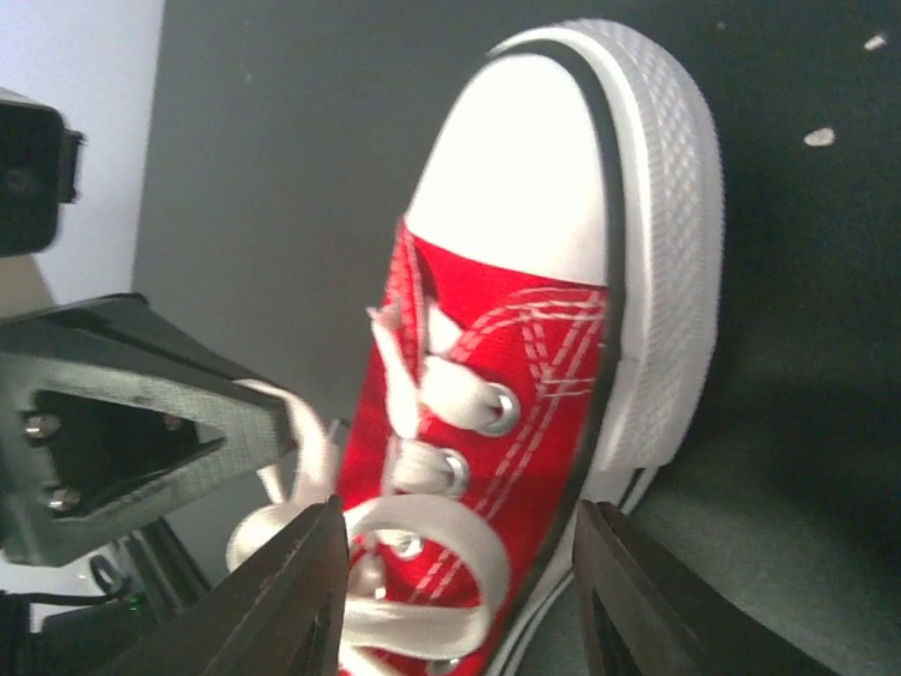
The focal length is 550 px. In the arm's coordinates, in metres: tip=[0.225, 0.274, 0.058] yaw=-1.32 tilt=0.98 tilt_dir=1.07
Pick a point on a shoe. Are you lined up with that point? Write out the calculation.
Shoe: at (545, 317)
Going straight down, the gripper lands at: (488, 526)
Gap right in the image: about 0.013 m
Gap up in the image: about 0.037 m
Image right, in the arm's axes = (cos(yaw), sin(yaw)) = (cos(-1.32), sin(-1.32)) = (0.248, -0.969)
Image up, in the arm's axes = (-sin(yaw), cos(yaw)) = (0.969, 0.248)
Move = gap right * image right + gap up * image up = 0.013 * (0.248, -0.969) + 0.037 * (0.969, 0.248) = (0.039, -0.003) m
Target = tip + move = (0.225, 0.274) + (0.039, -0.003) = (0.264, 0.271) m
Length of the move = sqrt(0.039^2 + (-0.003)^2) = 0.039 m
Lined up (within 0.02 m)? 0.039 >= 0.02, so no
